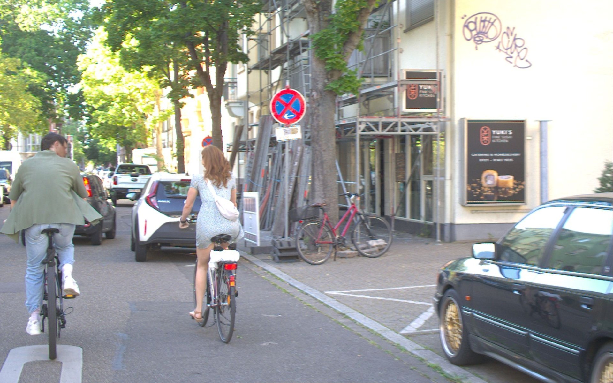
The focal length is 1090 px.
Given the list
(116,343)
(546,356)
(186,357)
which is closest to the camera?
(546,356)

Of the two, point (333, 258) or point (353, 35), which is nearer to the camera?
point (333, 258)

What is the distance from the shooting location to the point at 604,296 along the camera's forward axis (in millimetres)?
6180

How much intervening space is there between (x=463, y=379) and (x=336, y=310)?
164 inches

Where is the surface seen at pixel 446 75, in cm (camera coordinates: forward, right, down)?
(1981, 258, -201)

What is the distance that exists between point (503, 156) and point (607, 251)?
13712 mm

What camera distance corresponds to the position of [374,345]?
391 inches

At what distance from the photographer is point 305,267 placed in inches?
687

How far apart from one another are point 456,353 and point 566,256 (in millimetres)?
2094

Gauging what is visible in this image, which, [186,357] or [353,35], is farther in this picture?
[353,35]

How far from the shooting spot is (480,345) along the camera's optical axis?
8.30 m

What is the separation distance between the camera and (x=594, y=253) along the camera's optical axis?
661 cm

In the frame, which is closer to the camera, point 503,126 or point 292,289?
point 292,289

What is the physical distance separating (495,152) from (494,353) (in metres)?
12.4

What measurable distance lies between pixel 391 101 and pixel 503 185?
576 cm

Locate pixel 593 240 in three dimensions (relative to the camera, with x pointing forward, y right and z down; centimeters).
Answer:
(672, 177, 32)

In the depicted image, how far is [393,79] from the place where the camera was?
80.2 feet

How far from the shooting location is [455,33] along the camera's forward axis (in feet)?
67.0

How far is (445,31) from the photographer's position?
70.6 feet

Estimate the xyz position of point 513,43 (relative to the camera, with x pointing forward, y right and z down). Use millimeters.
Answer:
(20392, 3893, -2671)

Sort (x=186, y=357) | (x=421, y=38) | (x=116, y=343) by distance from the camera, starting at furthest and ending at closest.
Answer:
(x=421, y=38), (x=116, y=343), (x=186, y=357)

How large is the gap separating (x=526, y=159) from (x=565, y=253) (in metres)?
13.3

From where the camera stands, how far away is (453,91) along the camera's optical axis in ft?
67.6
